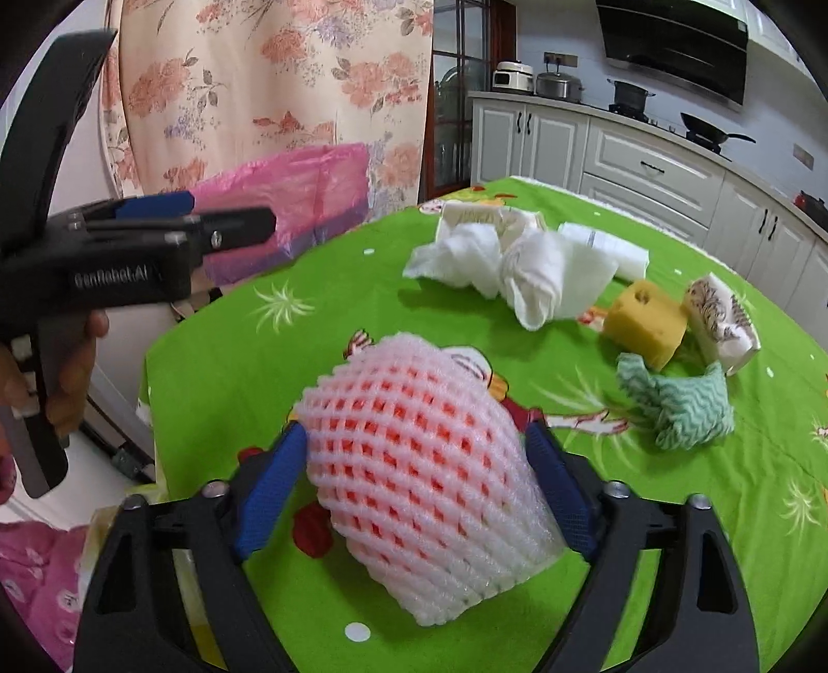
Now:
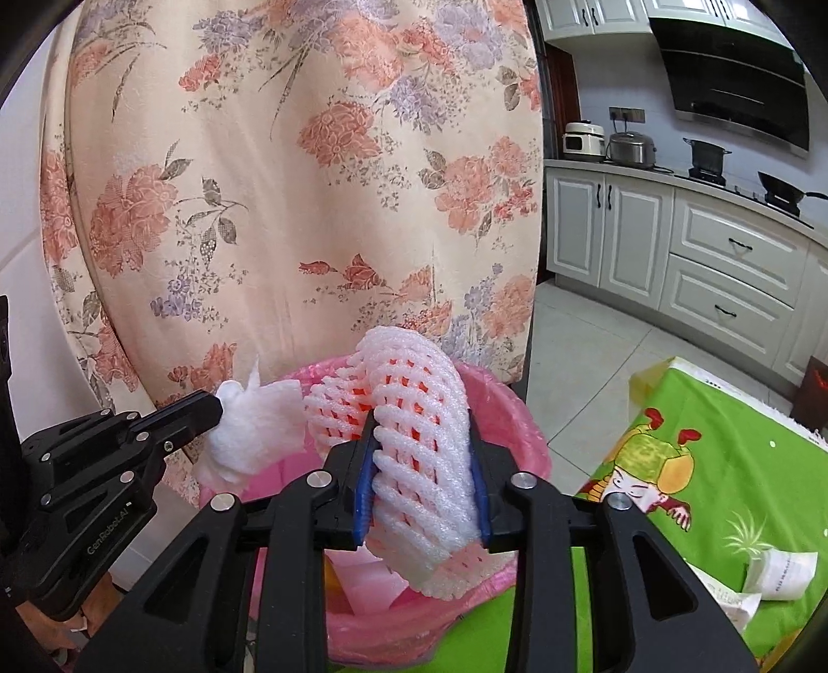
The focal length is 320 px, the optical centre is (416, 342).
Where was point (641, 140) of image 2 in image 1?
[567, 79]
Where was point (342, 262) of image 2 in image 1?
[279, 117]
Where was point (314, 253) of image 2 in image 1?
[262, 113]
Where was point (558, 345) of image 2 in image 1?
hidden
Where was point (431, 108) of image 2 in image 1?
[344, 33]
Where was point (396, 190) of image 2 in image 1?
[314, 76]
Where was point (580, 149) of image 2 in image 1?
[507, 84]
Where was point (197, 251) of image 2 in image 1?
[196, 105]
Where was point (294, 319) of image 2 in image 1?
[244, 152]
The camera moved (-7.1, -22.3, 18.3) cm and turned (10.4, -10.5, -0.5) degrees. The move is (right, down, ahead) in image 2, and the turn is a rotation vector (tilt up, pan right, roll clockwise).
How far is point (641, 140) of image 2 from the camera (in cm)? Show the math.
Same point in image 1: (567, 79)
Lens distortion: too large to triangulate
Depth ≈ 112.6 cm
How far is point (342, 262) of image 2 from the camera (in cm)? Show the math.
Same point in image 1: (279, 117)
Lens distortion: too large to triangulate
Depth ≈ 33.6 cm
